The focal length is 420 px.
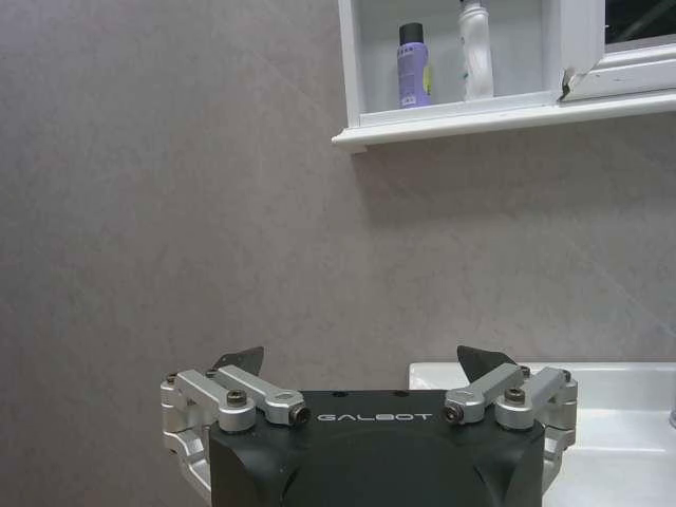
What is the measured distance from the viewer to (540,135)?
62.0 centimetres

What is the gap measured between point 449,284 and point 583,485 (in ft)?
1.079

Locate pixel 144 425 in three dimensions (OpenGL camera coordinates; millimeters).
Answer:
(-413, -348, -862)

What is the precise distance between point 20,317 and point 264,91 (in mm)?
713

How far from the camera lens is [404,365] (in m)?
0.726

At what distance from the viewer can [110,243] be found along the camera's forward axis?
2.656ft

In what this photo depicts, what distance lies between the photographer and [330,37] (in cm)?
66.8

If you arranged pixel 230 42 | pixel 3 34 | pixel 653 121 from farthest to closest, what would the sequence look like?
pixel 3 34 > pixel 230 42 > pixel 653 121

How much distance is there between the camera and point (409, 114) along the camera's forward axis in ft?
1.867

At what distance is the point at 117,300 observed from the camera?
827mm

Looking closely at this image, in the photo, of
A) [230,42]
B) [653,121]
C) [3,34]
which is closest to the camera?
[653,121]

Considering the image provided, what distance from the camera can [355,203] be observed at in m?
0.700

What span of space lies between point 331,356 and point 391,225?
0.262m

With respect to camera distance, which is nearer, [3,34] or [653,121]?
[653,121]

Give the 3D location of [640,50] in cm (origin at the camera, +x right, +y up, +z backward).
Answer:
(36.0, 25.2, -49.4)

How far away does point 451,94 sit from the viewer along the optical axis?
2.112 ft

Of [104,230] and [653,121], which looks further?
[104,230]

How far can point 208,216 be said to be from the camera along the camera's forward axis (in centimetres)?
76.0

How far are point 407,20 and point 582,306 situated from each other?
0.526 metres

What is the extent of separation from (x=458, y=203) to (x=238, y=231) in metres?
0.389

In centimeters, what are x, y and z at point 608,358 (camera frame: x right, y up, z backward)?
(42.3, -15.7, -64.9)

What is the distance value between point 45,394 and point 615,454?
3.516 feet

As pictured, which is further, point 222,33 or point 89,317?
point 89,317
